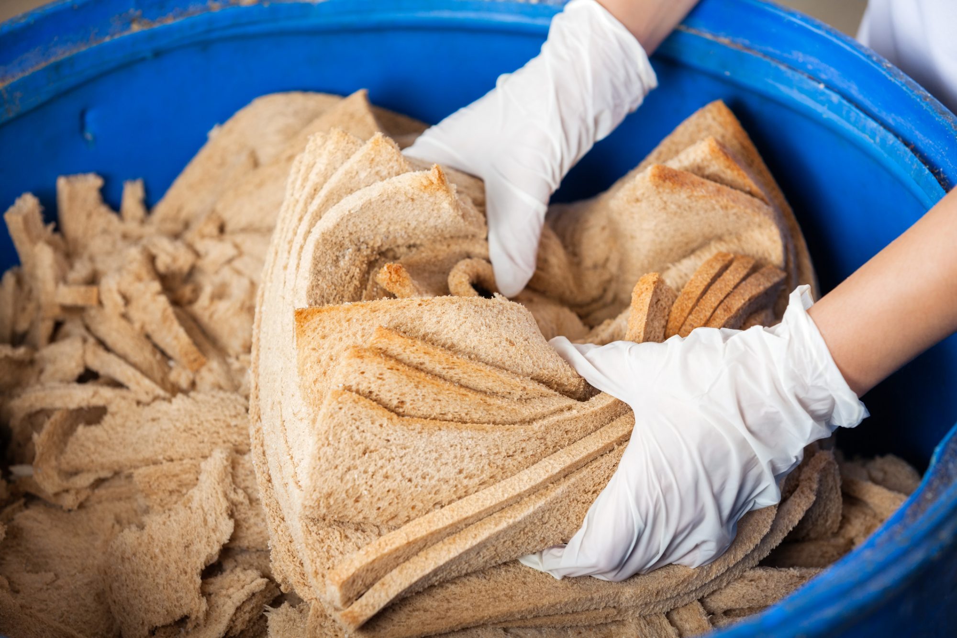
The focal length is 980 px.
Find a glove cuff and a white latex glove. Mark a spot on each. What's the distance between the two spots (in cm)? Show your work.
Glove cuff: pixel (822, 362), depth ≈ 47.9 cm
White latex glove: pixel (702, 438), depth ≈ 48.5 cm
Gap in the image plane ≈ 6.8 cm
Depth gap = 48.5 - 47.9 = 0.6 cm
Distance = sqrt(gap in the image plane^2 + depth gap^2) = sqrt(6.8^2 + 0.6^2) = 6.8 cm
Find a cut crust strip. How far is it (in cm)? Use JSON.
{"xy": [464, 514], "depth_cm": 46.5}
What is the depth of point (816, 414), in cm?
49.8
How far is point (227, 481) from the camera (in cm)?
55.6
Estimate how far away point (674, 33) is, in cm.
69.0
